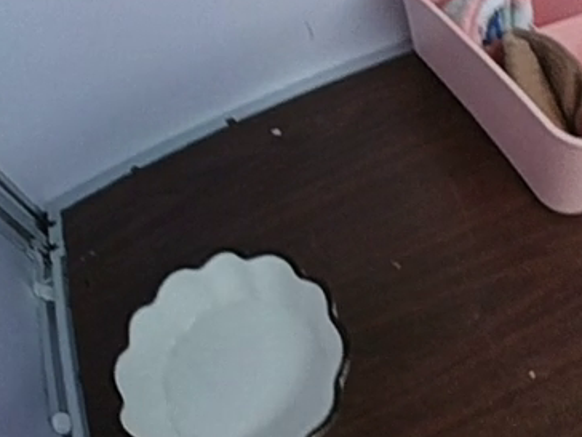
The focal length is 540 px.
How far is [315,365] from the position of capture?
0.30 m

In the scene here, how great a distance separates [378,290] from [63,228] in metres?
0.28

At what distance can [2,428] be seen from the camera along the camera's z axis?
0.33 m

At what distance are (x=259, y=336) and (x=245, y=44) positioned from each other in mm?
247

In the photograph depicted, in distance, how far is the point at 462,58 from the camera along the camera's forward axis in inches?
13.49

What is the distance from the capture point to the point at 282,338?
0.32m

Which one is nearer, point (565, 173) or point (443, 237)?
point (565, 173)

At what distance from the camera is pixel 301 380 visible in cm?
30.2

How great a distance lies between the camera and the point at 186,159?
0.45 m

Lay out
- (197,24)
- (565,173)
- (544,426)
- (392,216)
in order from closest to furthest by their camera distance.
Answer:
(544,426) → (565,173) → (392,216) → (197,24)

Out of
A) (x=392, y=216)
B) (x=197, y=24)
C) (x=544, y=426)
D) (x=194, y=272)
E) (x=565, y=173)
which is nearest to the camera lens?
(x=544, y=426)

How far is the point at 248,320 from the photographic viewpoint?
0.33m

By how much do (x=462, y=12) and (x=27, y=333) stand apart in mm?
424

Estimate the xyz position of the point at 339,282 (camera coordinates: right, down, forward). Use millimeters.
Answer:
(32, 41, 345)

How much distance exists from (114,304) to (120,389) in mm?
105

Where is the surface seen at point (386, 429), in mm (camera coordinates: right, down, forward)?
(54, 118, 283)

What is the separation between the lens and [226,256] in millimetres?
324

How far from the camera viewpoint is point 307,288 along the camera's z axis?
301mm

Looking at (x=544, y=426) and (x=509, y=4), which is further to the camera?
(x=509, y=4)

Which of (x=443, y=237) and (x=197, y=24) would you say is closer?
(x=443, y=237)

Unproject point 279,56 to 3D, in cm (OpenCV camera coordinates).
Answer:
(-1.1, -14.0, 45.5)

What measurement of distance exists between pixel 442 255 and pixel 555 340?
0.09 meters

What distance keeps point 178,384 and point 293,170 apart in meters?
0.18
